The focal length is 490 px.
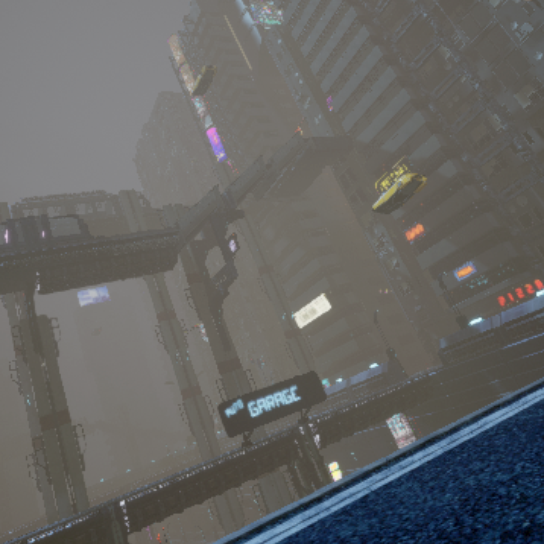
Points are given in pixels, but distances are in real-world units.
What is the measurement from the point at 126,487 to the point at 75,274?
5379cm

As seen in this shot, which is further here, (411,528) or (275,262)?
(275,262)

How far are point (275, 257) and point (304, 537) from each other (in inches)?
2891

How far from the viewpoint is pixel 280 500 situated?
42.8 meters

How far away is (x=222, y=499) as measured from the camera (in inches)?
1997

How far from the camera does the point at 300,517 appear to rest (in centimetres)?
463

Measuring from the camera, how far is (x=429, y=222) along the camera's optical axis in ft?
167

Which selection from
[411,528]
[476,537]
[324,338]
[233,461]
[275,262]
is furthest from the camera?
[275,262]

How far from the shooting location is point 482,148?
47939 mm

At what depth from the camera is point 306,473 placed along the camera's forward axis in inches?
1454

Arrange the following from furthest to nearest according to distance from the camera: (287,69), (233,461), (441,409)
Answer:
(287,69)
(441,409)
(233,461)

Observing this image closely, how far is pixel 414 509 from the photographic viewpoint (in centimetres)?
353

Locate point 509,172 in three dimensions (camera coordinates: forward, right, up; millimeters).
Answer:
(46409, 21240, 9367)

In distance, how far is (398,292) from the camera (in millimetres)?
57804

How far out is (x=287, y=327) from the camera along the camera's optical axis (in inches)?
2484

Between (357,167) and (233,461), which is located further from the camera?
(357,167)

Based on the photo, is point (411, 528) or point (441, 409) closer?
point (411, 528)

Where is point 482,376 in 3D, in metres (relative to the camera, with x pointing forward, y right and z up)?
(38.27, 14.98, -7.29)

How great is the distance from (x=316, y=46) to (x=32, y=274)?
4335 centimetres

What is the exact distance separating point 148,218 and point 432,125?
35362 mm

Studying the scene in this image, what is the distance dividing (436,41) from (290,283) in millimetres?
38971

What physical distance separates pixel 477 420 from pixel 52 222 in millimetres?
57553

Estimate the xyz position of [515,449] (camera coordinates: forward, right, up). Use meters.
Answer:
(4.18, 1.86, -1.35)
